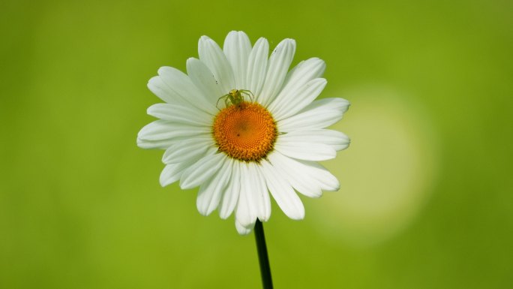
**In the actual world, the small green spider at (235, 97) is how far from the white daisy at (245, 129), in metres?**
About 0.008 m

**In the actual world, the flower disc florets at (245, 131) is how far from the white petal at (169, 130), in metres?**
About 0.020 m

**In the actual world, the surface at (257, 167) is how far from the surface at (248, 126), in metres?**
About 0.010 m

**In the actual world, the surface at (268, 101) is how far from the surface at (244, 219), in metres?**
About 0.034 m

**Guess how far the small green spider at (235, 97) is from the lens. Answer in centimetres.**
About 19.9 cm

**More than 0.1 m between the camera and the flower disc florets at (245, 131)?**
Yes

